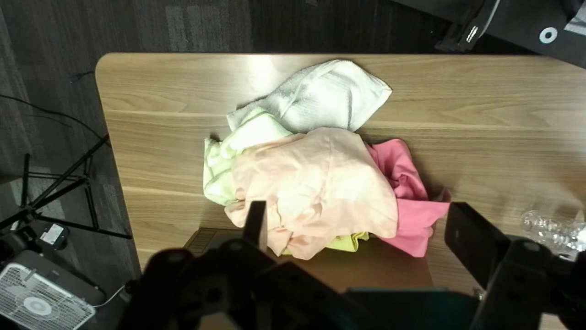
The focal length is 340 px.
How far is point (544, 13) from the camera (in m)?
0.45
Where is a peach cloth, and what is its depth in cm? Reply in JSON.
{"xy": [312, 172], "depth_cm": 52.0}
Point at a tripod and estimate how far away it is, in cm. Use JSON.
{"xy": [27, 214], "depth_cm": 132.7}
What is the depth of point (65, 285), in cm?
188.9
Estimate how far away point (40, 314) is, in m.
2.01
